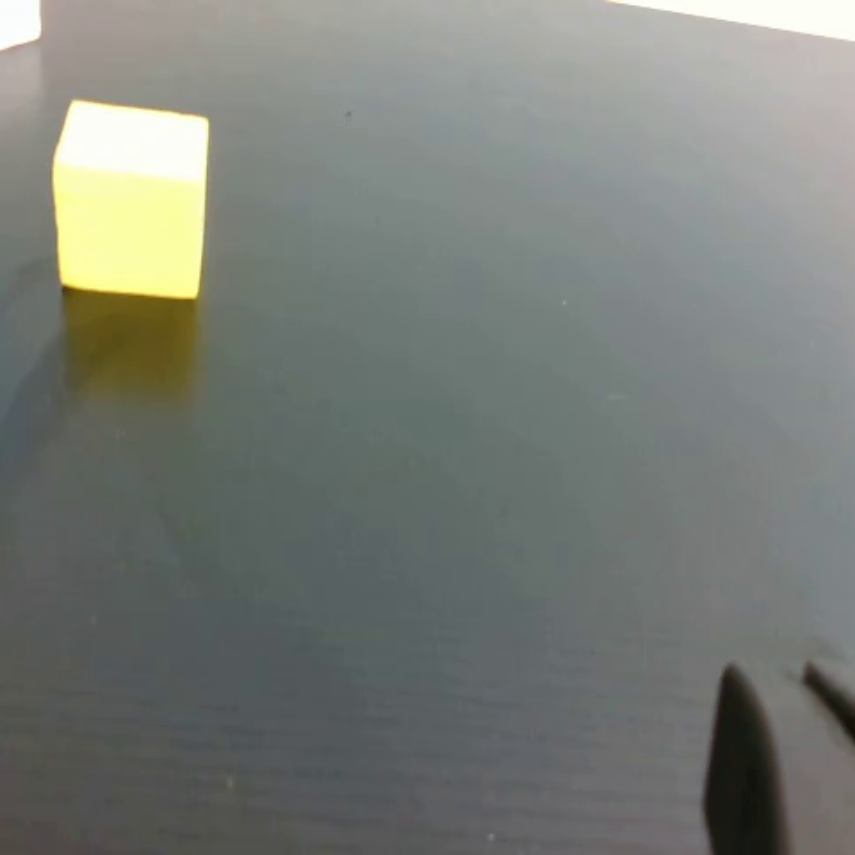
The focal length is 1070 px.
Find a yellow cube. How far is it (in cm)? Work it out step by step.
Pixel: (129, 170)
Endpoints: (122, 292), (134, 109)
Span in pixels = sqrt((134 - 122)^2 + (292 - 109)^2) = 183 px
True span ≈ 4.4 cm
Depth = focal length * true span / span in pixels = 1070 * 4.4 / 183 = 25.7 cm
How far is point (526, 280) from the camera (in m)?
0.285
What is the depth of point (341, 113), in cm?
34.9
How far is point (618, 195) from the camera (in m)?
0.328
